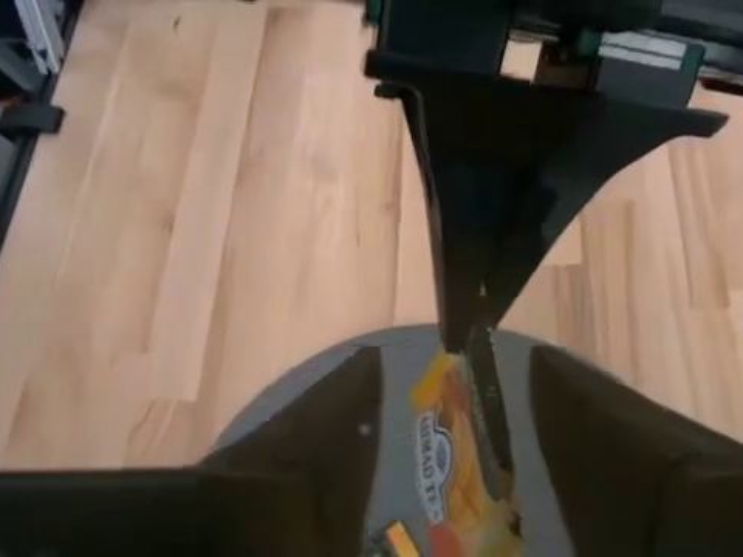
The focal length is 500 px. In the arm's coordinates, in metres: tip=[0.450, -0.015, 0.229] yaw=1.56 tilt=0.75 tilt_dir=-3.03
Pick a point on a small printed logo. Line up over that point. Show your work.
Small printed logo: pixel (434, 440)
Going straight down, the gripper lands at: (464, 386)
Gap right in the image ~ -0.009 m
Gap up in the image ~ -0.012 m
Image right, in the arm's axes = (cos(yaw), sin(yaw)) = (cos(1.56), sin(1.56)) = (0.011, 1.000)
Image up, in the arm's axes = (-sin(yaw), cos(yaw)) = (-1.000, 0.011)
Move = gap right * image right + gap up * image up = -0.009 * (0.011, 1.000) + (-0.012) * (-1.000, 0.011) = (0.012, -0.009) m
Goal = tip + move = (0.450, -0.015) + (0.012, -0.009) = (0.462, -0.024) m
Distance to move = sqrt(0.012**2 + (-0.009)**2) = 0.015 m
Lined up before moving (within 0.02 m)? 0.015 < 0.02, so yes
